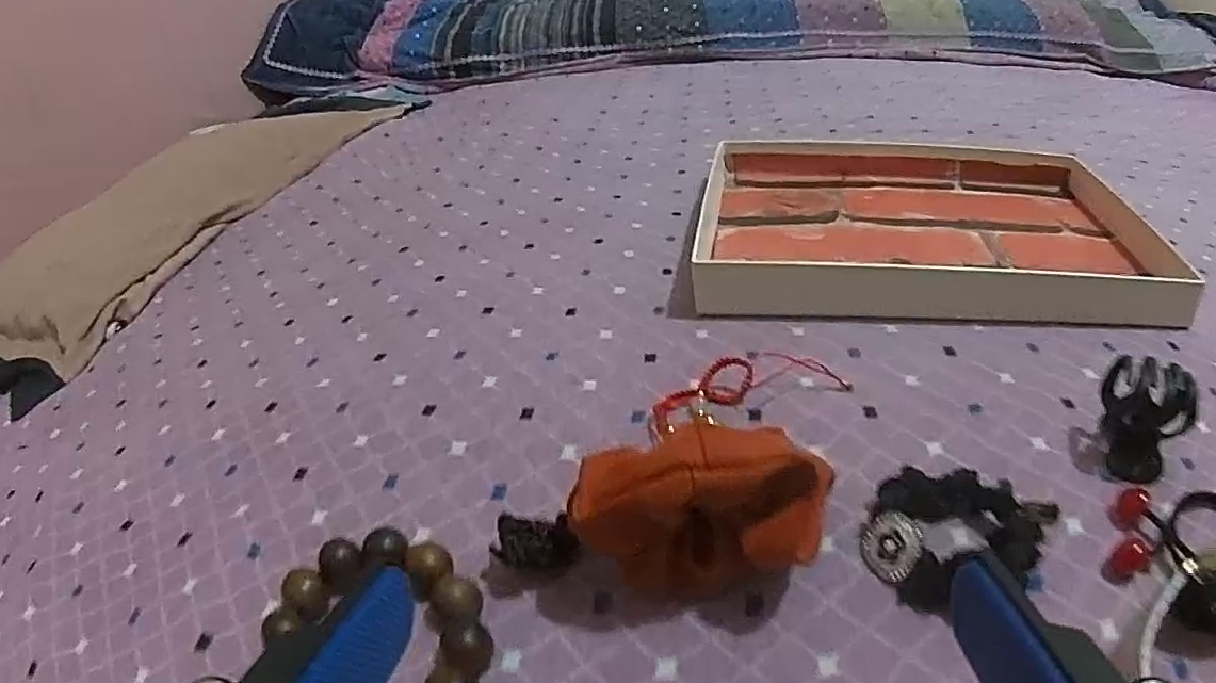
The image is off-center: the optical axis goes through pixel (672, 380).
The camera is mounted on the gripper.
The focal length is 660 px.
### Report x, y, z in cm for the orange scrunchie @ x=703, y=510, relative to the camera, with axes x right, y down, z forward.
(0.8, 4.5, 20.1)

